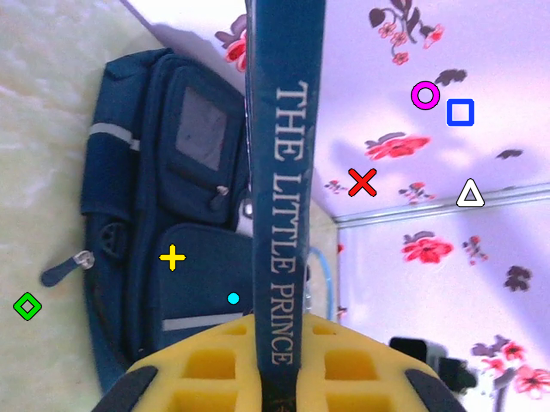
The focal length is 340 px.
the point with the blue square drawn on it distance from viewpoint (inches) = 21.7
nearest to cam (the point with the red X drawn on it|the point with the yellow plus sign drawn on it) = point with the yellow plus sign drawn on it
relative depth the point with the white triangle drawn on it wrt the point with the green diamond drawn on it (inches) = 21.0
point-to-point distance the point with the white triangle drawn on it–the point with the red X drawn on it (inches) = 10.3
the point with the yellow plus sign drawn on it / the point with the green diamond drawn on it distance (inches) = 4.6
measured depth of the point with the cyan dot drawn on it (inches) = 15.4
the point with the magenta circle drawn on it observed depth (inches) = 20.6
